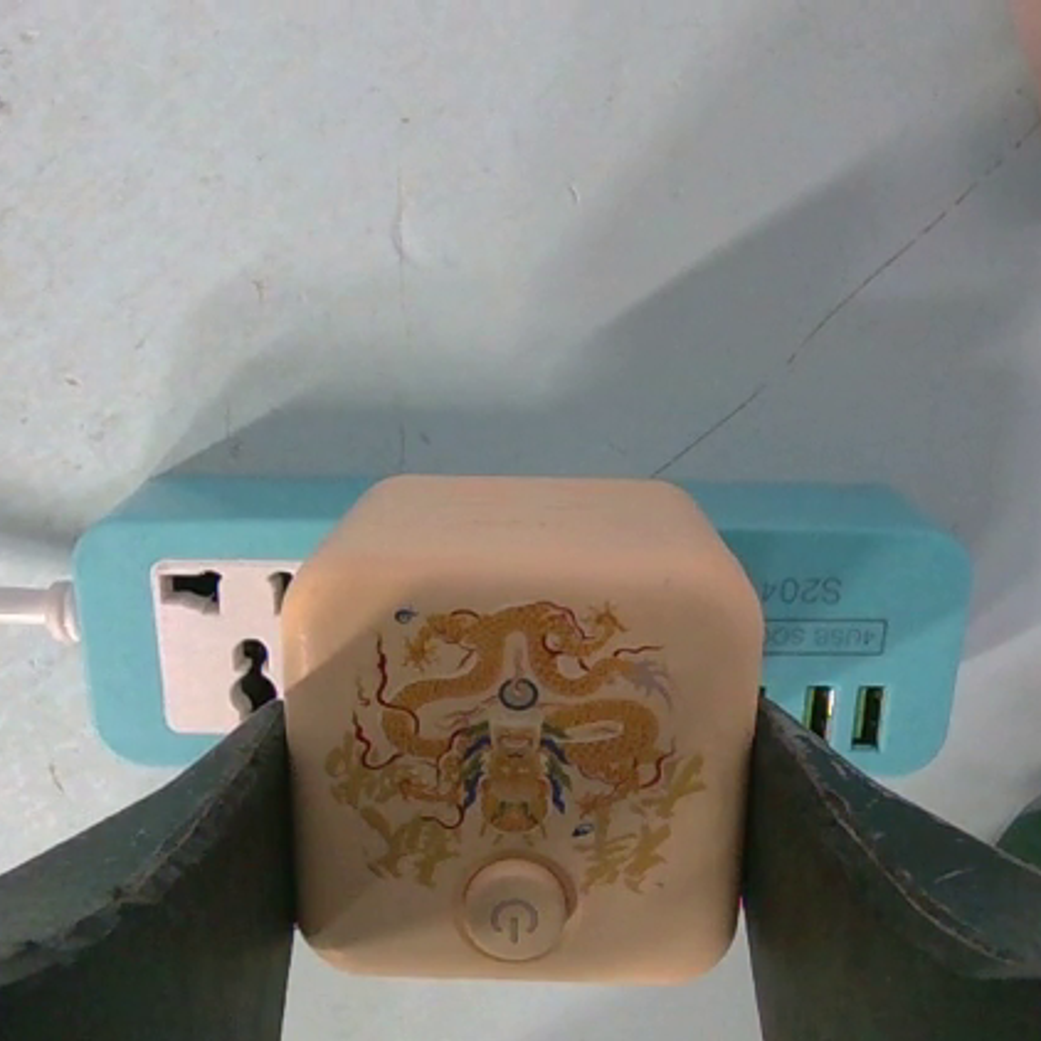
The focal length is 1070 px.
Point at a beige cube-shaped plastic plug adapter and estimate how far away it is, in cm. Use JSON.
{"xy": [516, 726], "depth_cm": 12.3}
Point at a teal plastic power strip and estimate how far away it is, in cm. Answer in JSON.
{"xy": [886, 580], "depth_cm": 18.6}
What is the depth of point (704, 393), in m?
0.21
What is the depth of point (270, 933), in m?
0.12
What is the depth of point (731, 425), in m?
0.21
